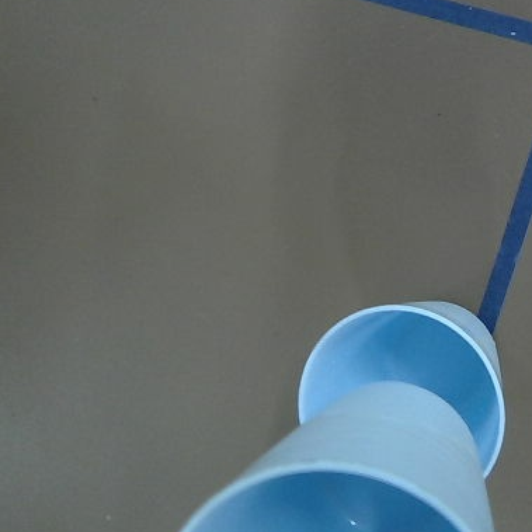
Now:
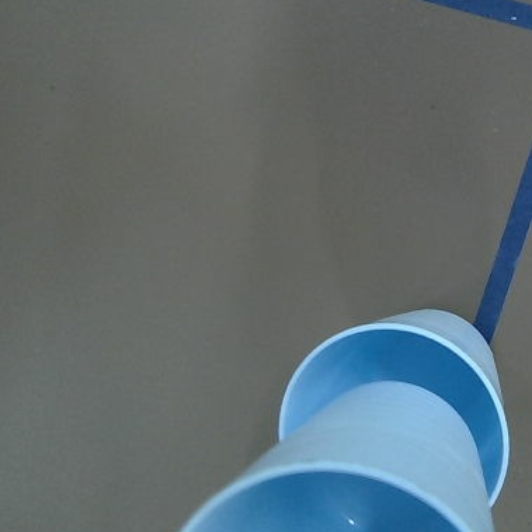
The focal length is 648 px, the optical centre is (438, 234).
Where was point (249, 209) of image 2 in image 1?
[271, 210]
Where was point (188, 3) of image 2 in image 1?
[217, 22]
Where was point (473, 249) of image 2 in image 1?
[476, 245]
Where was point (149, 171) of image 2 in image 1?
[180, 175]
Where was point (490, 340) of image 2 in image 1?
[492, 330]
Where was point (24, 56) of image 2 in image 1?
[69, 71]
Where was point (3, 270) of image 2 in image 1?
[47, 265]
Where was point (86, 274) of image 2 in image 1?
[122, 269]
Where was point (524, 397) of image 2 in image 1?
[523, 384]
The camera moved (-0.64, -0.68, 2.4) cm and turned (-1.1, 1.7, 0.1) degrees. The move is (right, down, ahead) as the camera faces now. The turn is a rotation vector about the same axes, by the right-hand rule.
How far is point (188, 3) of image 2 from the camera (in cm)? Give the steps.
In image 1: (217, 22)
Lens distortion: small
Corrected for the turn = (217, 22) rotated by (1.1, -1.7, -0.1) degrees = (193, 6)
Shift in x = 193 - 188 = 5 px, too small to triangulate
Estimated depth ≈ 30.0 cm
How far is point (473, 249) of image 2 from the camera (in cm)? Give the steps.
In image 1: (476, 245)
Lens distortion: small
Corrected for the turn = (476, 245) rotated by (1.1, -1.7, -0.1) degrees = (457, 233)
Shift in x = 457 - 473 = -16 px
Pixels from centre = 457 - 438 = 19 px
Depth = (focal length · move right - pixels from centre · move ahead) / shift = (648 · (-0.64) - 19 · 2.4) / (-16) = (-414.72 - 45.6) / (-16) = -460.32 / (-16) = 28.8 cm
